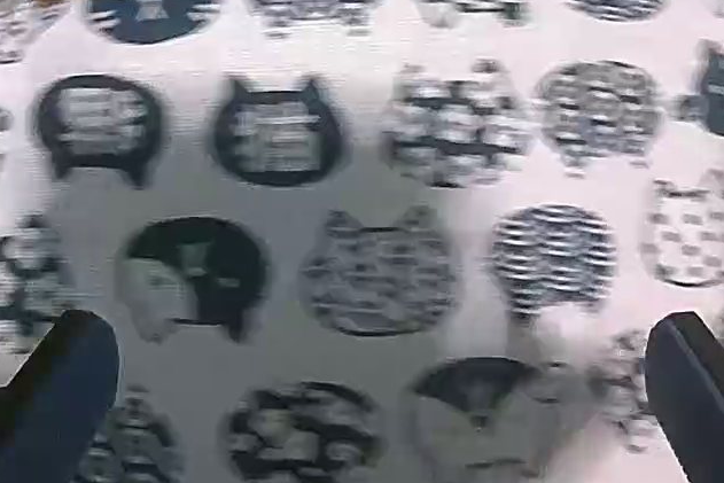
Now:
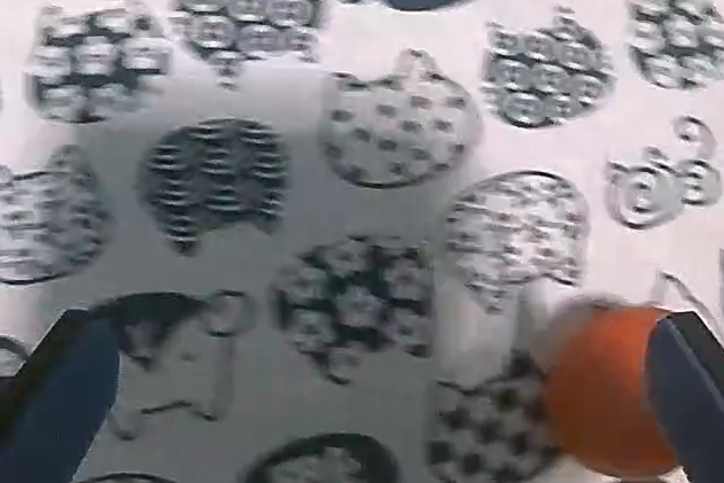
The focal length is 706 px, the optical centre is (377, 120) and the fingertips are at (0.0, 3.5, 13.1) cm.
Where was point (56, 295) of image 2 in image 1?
[397, 350]
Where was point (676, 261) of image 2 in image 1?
out of view
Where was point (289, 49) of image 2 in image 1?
[627, 152]
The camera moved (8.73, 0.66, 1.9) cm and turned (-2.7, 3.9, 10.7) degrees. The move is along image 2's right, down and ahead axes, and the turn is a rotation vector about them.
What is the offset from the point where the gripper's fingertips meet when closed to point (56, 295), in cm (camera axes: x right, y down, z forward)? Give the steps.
Match in image 1: (397, 350)
Lens distortion: too large to triangulate
Estimated depth ≈ 16.6 cm
Right of the camera ≈ -8.3 cm
Down from the camera ≈ 4.5 cm
From the fingertips = (right, down, depth) - fingertips = (-8.3, 4.5, 16.6) - (0.0, 3.5, 13.1) = (-8.3, 1.0, 3.5) cm
Between the fingers? no
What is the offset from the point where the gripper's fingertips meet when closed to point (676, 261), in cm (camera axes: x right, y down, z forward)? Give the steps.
Match in image 1: out of view, so can't triangulate
Estimated depth ≈ 19.2 cm
Right of the camera ≈ 8.8 cm
Down from the camera ≈ 4.1 cm
From the fingertips = (right, down, depth) - fingertips = (8.8, 4.1, 19.2) - (0.0, 3.5, 13.1) = (8.8, 0.6, 6.1) cm
Between the fingers? no
